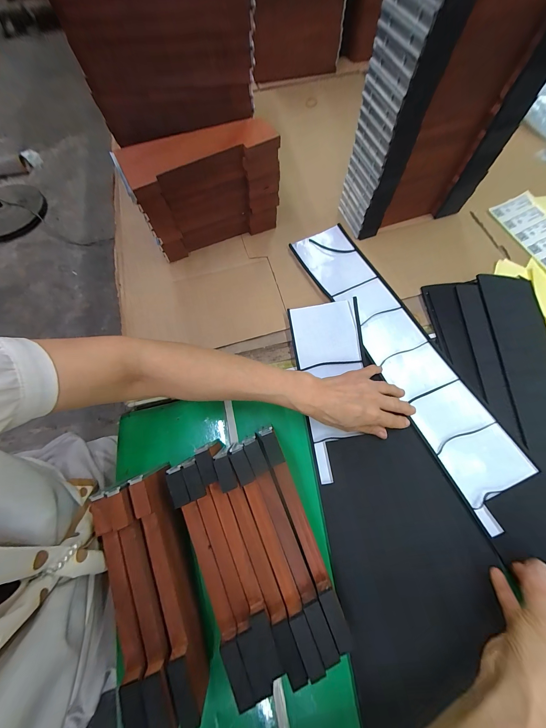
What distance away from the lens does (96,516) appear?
263 mm

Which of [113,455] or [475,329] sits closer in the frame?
[475,329]

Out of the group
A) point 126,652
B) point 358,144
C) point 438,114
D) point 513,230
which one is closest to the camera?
point 126,652

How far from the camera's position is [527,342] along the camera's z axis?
1.244ft

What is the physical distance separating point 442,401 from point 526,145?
23.64 inches

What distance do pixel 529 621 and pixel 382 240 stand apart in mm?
498

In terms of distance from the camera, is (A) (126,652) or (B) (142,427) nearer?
(A) (126,652)

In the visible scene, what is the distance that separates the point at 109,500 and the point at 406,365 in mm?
393

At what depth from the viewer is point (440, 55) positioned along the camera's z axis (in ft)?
0.794

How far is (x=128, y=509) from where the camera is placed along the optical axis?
26.7cm

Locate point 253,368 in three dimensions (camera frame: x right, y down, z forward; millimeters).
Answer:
(-21, 4, 291)

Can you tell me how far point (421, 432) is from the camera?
0.351 m

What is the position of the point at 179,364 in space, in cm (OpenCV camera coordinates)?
(-9.3, -0.2, 26.2)

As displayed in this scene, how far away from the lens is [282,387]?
292mm

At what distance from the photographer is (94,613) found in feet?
1.238

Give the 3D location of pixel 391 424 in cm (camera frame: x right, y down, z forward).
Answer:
(14.6, 7.2, 33.0)

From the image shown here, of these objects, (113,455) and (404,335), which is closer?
(404,335)

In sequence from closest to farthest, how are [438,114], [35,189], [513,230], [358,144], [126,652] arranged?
[126,652] → [438,114] → [358,144] → [513,230] → [35,189]

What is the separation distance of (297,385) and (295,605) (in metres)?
0.207

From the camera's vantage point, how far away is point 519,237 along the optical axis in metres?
0.453

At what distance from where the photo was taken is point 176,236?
40.0 cm

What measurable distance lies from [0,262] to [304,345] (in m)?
1.774

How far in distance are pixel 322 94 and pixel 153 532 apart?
0.924 meters
